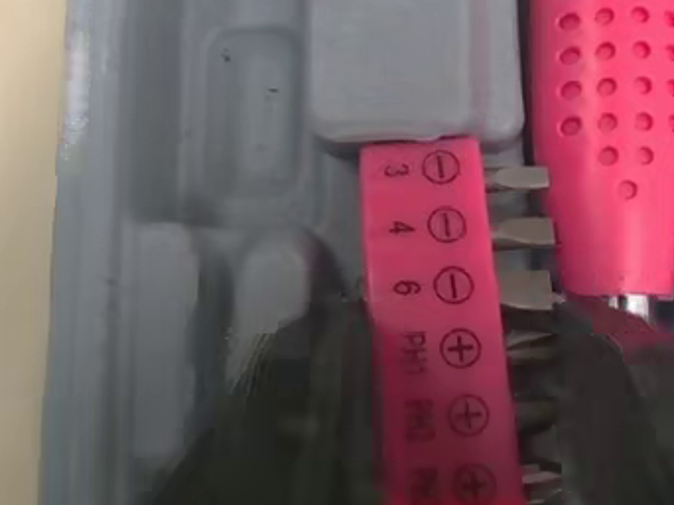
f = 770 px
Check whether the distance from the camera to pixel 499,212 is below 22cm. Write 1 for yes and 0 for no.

1

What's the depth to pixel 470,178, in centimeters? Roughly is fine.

approximately 10cm

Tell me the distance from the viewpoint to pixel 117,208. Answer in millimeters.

approximately 106mm

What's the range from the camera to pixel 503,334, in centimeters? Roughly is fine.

approximately 9cm

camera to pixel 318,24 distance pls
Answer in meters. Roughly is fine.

approximately 0.10m

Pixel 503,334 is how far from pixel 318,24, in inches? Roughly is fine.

approximately 2in

